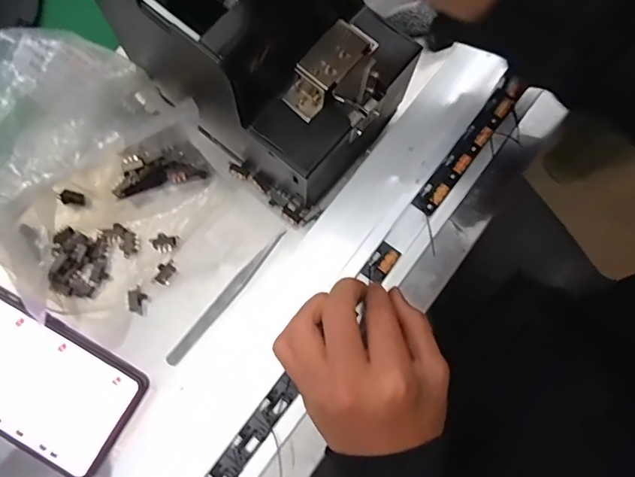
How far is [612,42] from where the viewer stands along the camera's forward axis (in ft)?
0.92

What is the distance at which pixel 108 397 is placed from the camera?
1.114 ft

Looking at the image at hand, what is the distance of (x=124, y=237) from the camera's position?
1.219ft

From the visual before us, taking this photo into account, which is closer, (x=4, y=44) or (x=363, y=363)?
(x=363, y=363)

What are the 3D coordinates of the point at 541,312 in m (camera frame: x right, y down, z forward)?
(0.206, 0.068, 0.439)

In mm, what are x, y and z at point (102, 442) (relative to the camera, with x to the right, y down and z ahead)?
(-150, 142, 334)

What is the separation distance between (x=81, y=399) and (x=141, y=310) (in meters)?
0.07

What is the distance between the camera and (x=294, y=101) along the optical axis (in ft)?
1.04

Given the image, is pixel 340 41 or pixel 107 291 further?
pixel 107 291

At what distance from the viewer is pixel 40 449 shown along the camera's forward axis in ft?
1.08

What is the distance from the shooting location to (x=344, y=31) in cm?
30.5

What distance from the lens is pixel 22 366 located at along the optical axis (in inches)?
13.53

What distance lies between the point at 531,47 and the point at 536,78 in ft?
0.07

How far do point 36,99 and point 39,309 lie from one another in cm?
15.1

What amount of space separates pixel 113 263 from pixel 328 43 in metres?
0.23

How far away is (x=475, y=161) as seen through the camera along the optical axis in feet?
1.19

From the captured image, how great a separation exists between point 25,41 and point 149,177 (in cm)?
12.2

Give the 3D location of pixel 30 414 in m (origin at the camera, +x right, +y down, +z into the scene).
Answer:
(-0.203, 0.124, 0.339)

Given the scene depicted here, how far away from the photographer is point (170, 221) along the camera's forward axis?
380 mm

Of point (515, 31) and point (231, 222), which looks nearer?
point (515, 31)
